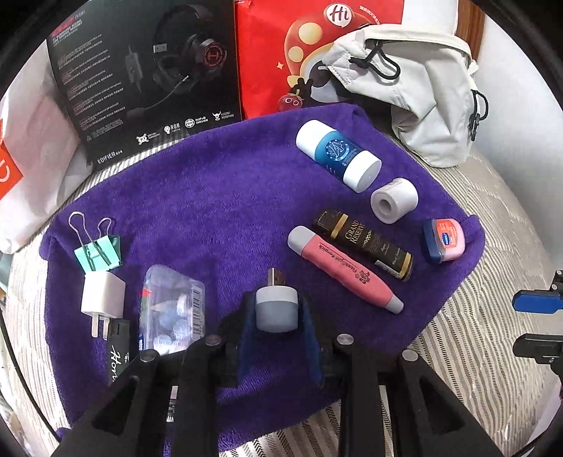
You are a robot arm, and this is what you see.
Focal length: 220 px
**the spot at pixel x=268, y=303 further from lens than the spot at pixel x=323, y=163**
no

**Could you estimate how far the spot at pixel x=297, y=351 is from the camera?**
The depth is 0.113 metres.

**Give the range difference of the spot at pixel x=406, y=246 relative to the spot at pixel x=228, y=404.**
I'd say 0.055 metres.

**How distant is the spot at pixel x=406, y=246 from the spot at pixel x=419, y=233?**
It comes to 0.022 metres.

**Say the depth of the spot at pixel x=419, y=233.**
Somewhere near 0.155 metres.

